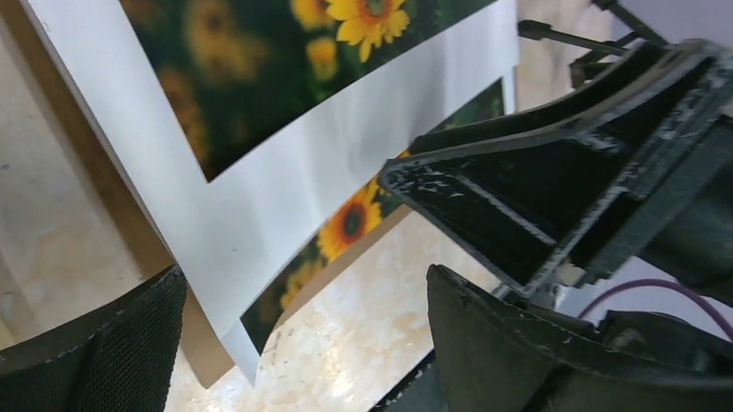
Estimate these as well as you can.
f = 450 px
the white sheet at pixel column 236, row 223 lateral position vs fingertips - Left: 30 millimetres.
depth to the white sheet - 189 millimetres.
